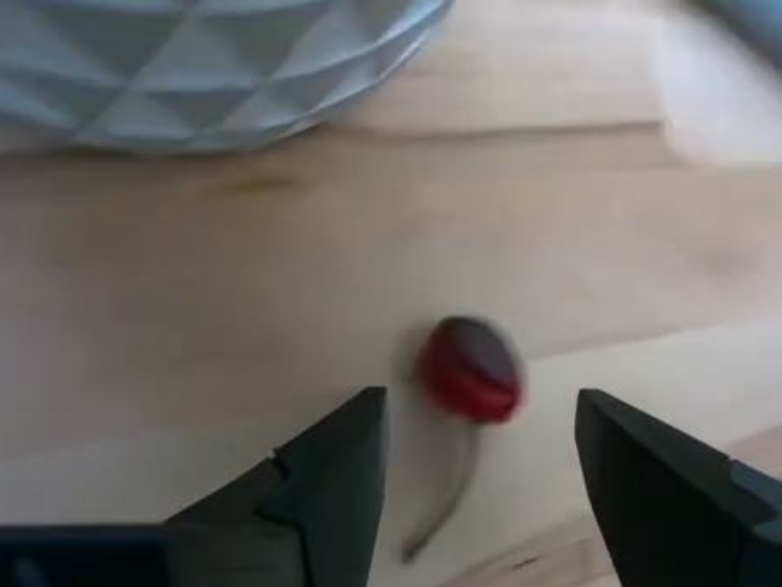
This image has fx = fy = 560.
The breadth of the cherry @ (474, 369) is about 2.2 cm.
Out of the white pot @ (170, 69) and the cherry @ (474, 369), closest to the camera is the white pot.
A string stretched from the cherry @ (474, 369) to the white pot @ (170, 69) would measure 7.2 cm.
